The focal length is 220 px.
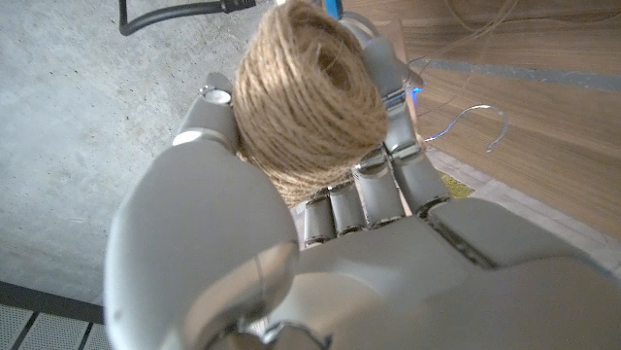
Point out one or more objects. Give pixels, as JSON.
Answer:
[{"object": "twine ball", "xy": [306, 97]}]

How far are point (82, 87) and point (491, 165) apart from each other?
3.834ft

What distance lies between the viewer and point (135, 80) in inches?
28.56

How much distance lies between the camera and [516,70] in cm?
31.8

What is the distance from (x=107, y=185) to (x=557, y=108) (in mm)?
1256

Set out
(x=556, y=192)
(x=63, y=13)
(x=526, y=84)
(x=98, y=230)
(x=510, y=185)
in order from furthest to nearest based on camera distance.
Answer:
(x=98, y=230), (x=63, y=13), (x=510, y=185), (x=556, y=192), (x=526, y=84)

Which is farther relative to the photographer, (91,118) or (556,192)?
(91,118)

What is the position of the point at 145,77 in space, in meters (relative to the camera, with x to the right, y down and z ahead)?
(-0.545, -0.321, 0.732)

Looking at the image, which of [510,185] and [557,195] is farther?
[510,185]

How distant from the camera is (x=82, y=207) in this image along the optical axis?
33.40 inches

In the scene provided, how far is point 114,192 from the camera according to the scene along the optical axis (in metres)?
0.867

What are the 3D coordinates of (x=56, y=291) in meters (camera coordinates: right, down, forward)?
(-1.117, 0.455, 0.970)

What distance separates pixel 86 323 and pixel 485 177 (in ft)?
5.431

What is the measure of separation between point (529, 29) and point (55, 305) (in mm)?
1700

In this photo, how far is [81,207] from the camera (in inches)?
33.35

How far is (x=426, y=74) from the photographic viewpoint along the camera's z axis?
18.60 inches

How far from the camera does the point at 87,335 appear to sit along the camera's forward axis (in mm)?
996

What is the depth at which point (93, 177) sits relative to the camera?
0.814 m
